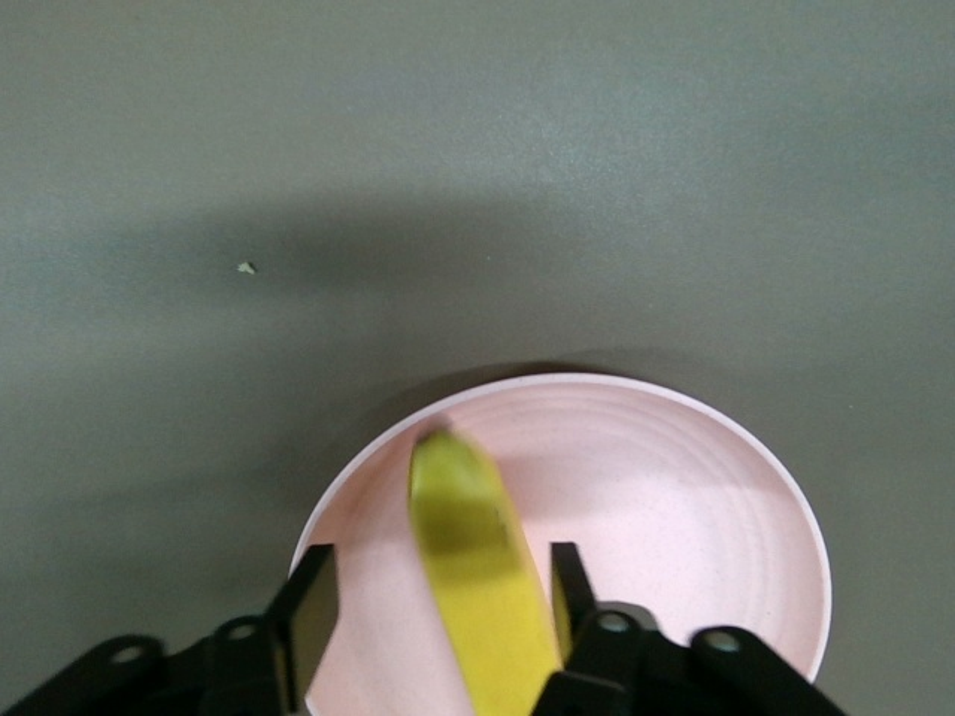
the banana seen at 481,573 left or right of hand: right
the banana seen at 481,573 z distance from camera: 0.19 meters
